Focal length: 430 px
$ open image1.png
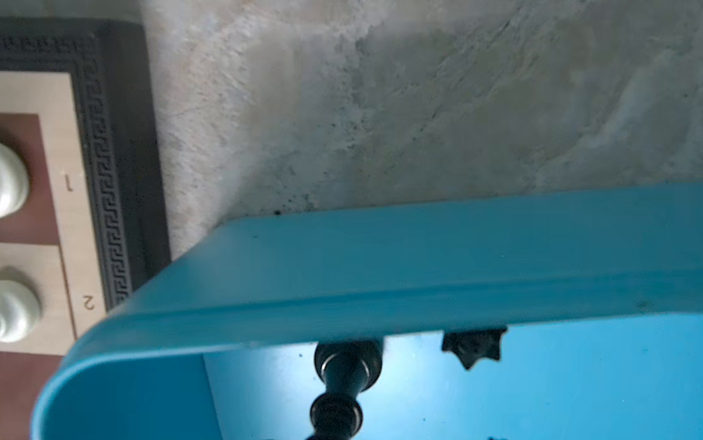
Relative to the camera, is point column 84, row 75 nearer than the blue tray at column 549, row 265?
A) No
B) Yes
A
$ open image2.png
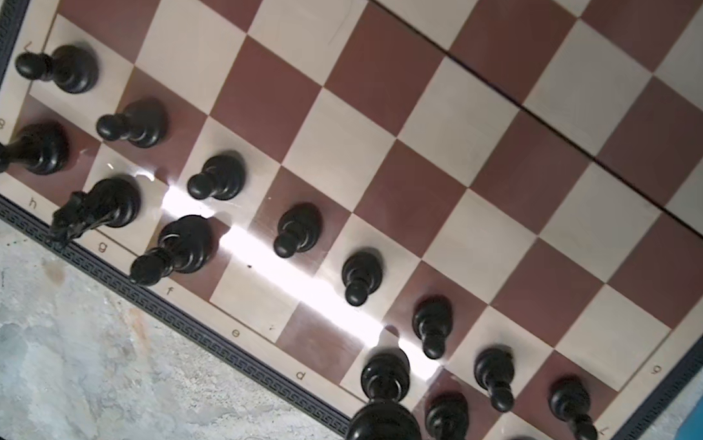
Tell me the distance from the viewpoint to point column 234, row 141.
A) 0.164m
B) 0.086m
A
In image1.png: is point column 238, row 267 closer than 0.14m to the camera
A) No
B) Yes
B
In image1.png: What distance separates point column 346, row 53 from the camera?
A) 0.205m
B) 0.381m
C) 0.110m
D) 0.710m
C
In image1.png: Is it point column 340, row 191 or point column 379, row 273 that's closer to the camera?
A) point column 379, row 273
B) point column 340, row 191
A
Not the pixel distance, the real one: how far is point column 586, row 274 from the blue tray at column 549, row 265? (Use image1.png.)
0.006m
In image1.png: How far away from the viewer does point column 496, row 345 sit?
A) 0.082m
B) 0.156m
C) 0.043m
A
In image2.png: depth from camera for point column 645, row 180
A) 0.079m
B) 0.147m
B
